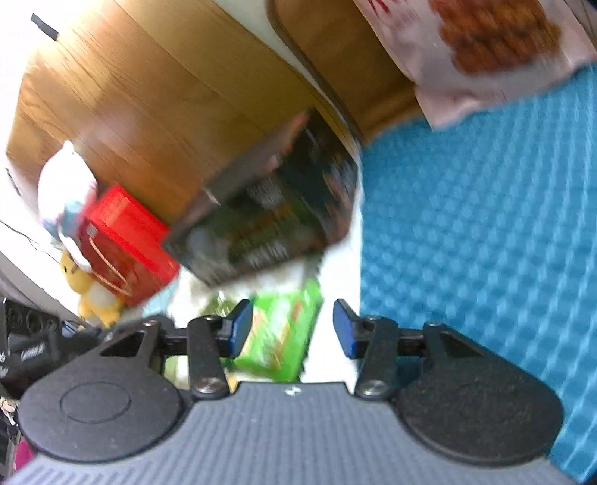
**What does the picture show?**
A tilted view past a dark gripper shows a green packet, a dark box, a red box and small toys near a wooden panel, with a blue textured surface and a pink-and-white package on the right.

**What's the distance from my viewpoint to the red box at pixel (x=127, y=243)? I need it in cm. Roughly is fine. Tell me briefly.**
Estimated at 40 cm.

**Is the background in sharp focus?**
No, the background is blurry while the gripper is fairly sharp.

**pixel (x=115, y=297) further from lens than pixel (x=312, y=161)
(Y/N)**
Y

**If I'm looking through this camera, how far away is pixel (x=433, y=122)? I need it in cm. Roughly is fine. Tell me briefly.**
That's 20 cm.

**Quick sanity check: the point at pixel (x=268, y=216) more than 30 cm out from the camera? (Y/N)**
N

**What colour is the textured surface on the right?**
Blue

